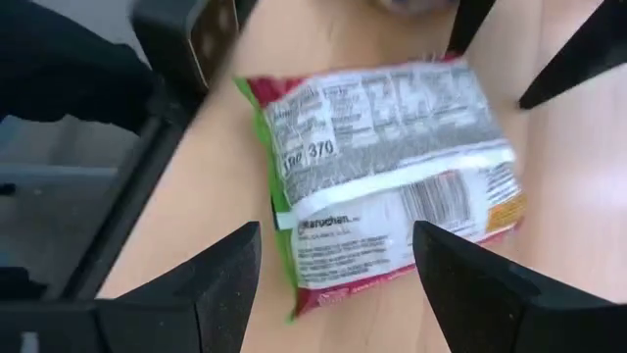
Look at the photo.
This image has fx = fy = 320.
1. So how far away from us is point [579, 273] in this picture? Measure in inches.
7.0 in
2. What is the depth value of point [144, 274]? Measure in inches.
5.4 in
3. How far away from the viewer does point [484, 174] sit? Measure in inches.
5.5 in
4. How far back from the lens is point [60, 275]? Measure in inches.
5.2 in
